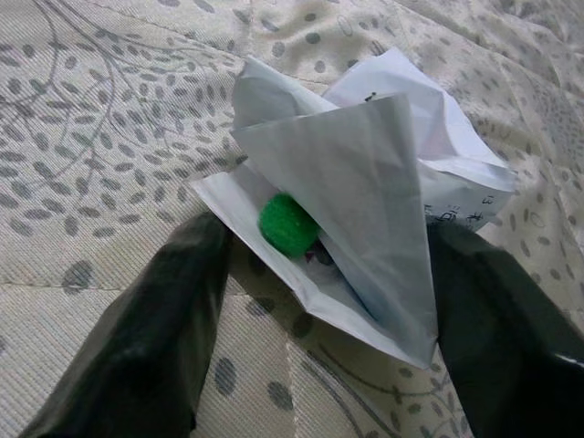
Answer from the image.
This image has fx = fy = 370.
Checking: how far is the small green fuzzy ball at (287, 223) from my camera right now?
Maybe 3.9in.

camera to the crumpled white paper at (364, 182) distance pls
Around 3.2in.

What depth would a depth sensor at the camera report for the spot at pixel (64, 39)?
Close to 4.2in.

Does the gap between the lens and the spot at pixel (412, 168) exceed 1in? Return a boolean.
true

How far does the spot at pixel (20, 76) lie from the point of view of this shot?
Approximately 3.9in.

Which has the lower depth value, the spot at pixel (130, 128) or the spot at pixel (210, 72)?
Looks like the spot at pixel (130, 128).

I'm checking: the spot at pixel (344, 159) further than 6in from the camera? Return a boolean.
false

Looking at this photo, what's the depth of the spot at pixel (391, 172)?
I'd say 3.0in.

